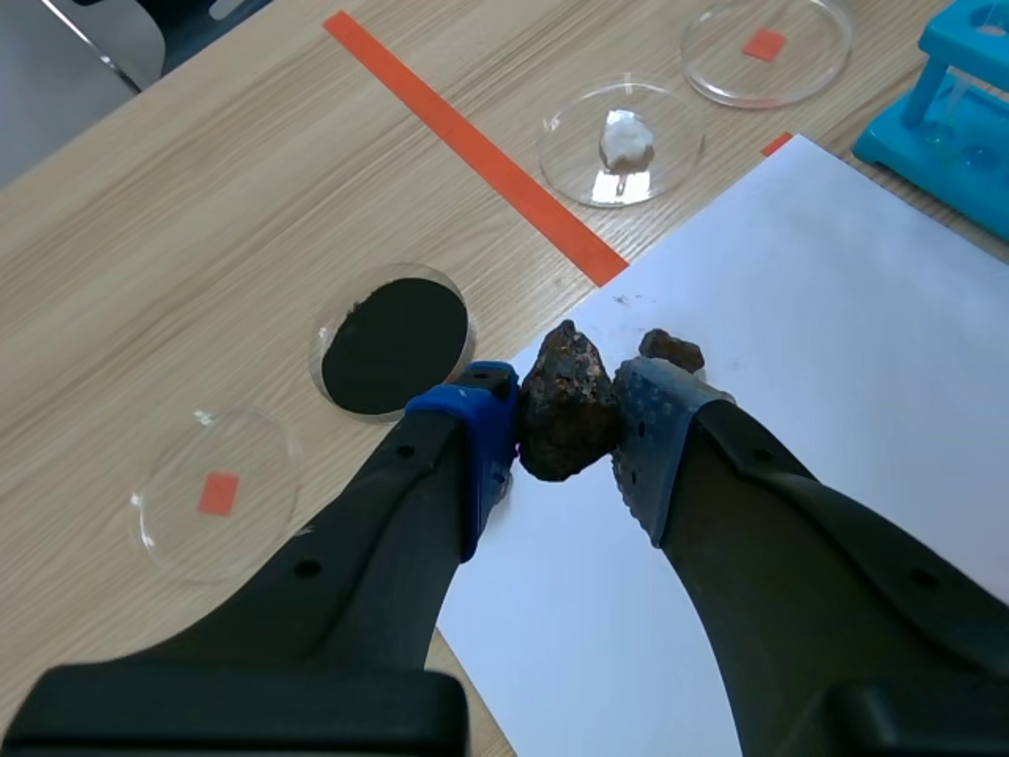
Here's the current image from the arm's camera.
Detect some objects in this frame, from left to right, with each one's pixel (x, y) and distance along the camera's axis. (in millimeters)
clear petri dish: [221, 497]; 311 mm
clear petri dish: [394, 333]; 325 mm
orange tape strip: [566, 232]; 333 mm
clear petri dish: [573, 161]; 351 mm
white rock: [626, 144]; 334 mm
clear petri dish: [749, 54]; 356 mm
white paper sheet: [869, 336]; 275 mm
blue test tube rack: [948, 136]; 290 mm

